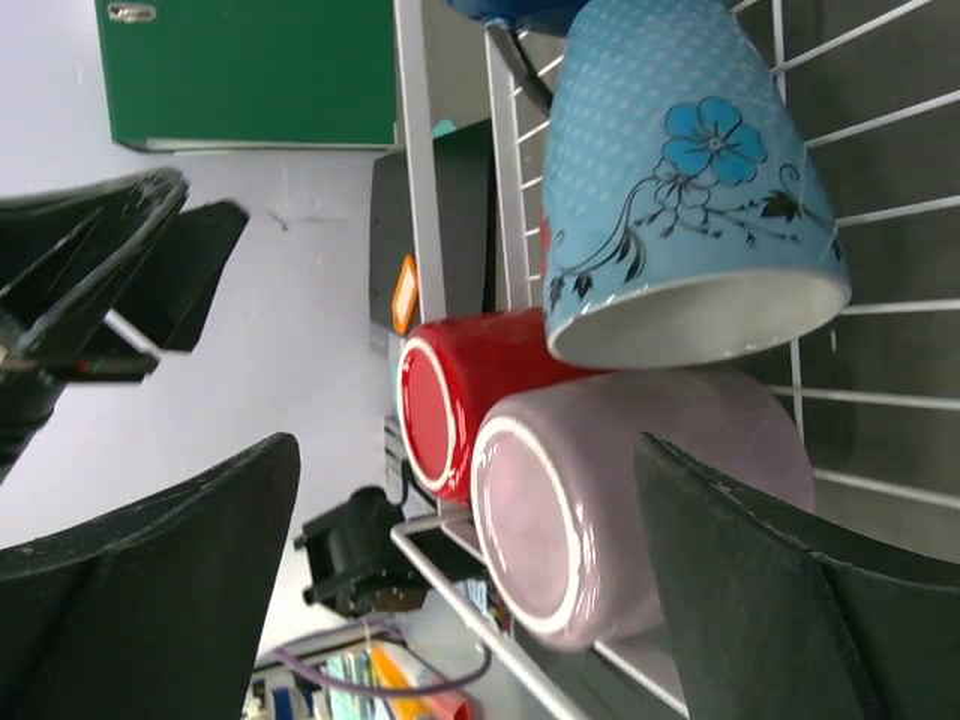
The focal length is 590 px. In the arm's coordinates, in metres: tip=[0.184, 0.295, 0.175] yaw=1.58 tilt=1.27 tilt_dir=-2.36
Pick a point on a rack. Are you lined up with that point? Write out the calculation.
Rack: at (905, 503)
Going straight down, the gripper lands at: (698, 419)
Error right in the picture: about 0.017 m
Error up in the picture: about -0.033 m
Picture right, in the arm's axes = (cos(yaw), sin(yaw)) = (cos(1.58), sin(1.58)) = (-0.009, 1.000)
Picture up, in the arm's axes = (-sin(yaw), cos(yaw)) = (-1.000, -0.009)
Move = error right * picture right + error up * picture up = 0.017 * (-0.009, 1.000) + (-0.033) * (-1.000, -0.009) = (0.033, 0.017) m
Target = tip + move = (0.184, 0.295) + (0.033, 0.017) = (0.217, 0.312) m
Length of the move = sqrt(0.033^2 + 0.017^2) = 0.037 m
Lined up (within 0.02 m)? 0.037 >= 0.02, so no
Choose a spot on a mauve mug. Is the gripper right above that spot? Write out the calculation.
Mauve mug: at (555, 486)
Going straight down, the gripper lands at: (698, 419)
Error right in the picture: about -0.004 m
Error up in the picture: about -0.016 m
Picture right, in the arm's axes = (cos(yaw), sin(yaw)) = (cos(1.58), sin(1.58)) = (-0.009, 1.000)
Picture up, in the arm's axes = (-sin(yaw), cos(yaw)) = (-1.000, -0.009)
Move = error right * picture right + error up * picture up = -0.004 * (-0.009, 1.000) + (-0.016) * (-1.000, -0.009) = (0.016, -0.004) m
Target = tip + move = (0.184, 0.295) + (0.016, -0.004) = (0.200, 0.291) m
Length of the move = sqrt(0.016^2 + (-0.004)^2) = 0.016 m
Lined up (within 0.02 m)? 0.016 < 0.02, so yes
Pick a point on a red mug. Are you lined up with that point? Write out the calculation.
Red mug: at (461, 363)
Going straight down, the gripper lands at: (698, 419)
Error right in the picture: about -0.084 m
Error up in the picture: about 0.010 m
Picture right, in the arm's axes = (cos(yaw), sin(yaw)) = (cos(1.58), sin(1.58)) = (-0.009, 1.000)
Picture up, in the arm's axes = (-sin(yaw), cos(yaw)) = (-1.000, -0.009)
Move = error right * picture right + error up * picture up = -0.084 * (-0.009, 1.000) + 0.010 * (-1.000, -0.009) = (-0.009, -0.084) m
Target = tip + move = (0.184, 0.295) + (-0.009, -0.084) = (0.175, 0.211) m
Length of the move = sqrt((-0.009)^2 + (-0.084)^2) = 0.084 m
Lined up (within 0.02 m)? 0.084 >= 0.02, so no
